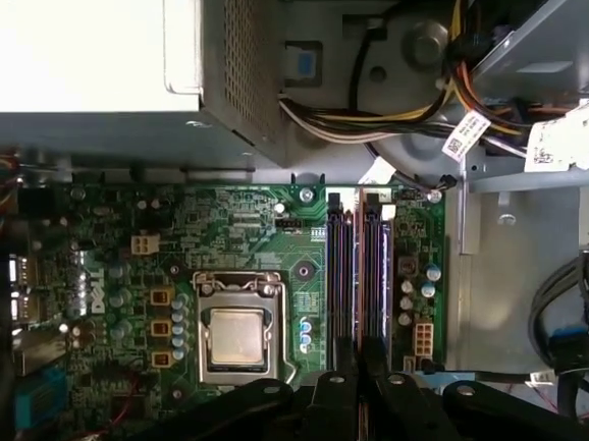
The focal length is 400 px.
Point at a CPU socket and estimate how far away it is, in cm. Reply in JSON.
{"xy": [243, 306], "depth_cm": 23.0}
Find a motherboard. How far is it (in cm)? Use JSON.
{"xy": [164, 295], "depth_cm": 22.7}
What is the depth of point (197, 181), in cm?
23.3
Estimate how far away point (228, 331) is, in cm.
23.0
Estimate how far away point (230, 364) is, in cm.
23.2
